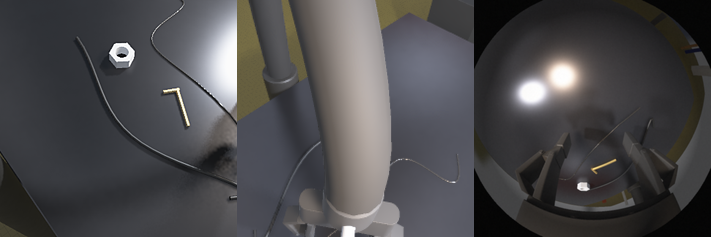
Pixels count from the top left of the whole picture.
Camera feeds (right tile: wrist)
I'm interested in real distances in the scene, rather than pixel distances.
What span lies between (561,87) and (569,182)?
0.301 meters

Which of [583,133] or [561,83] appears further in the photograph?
[583,133]

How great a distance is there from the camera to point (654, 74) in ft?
0.403

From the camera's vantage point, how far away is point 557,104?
0.134 m

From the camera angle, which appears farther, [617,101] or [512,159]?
[512,159]

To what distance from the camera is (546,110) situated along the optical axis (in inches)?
5.35

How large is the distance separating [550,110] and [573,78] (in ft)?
0.237

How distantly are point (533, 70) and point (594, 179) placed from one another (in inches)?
13.62

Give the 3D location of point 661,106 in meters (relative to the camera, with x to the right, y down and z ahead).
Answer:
(0.174, -0.031, 0.147)

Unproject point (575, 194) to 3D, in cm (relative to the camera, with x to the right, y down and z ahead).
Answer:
(-8.4, 38.3, 26.5)

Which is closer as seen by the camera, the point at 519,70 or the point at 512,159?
the point at 519,70

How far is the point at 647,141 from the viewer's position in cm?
17.6

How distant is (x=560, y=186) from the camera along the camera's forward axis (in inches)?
9.17

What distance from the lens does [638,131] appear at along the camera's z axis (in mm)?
163

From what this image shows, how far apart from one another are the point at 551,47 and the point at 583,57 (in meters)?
0.073

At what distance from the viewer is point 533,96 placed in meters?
0.125

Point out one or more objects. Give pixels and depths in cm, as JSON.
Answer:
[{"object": "hex key", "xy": [602, 165], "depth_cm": 18.3}, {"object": "nut", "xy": [583, 185], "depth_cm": 20.4}]

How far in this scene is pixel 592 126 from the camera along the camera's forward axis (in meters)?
0.151
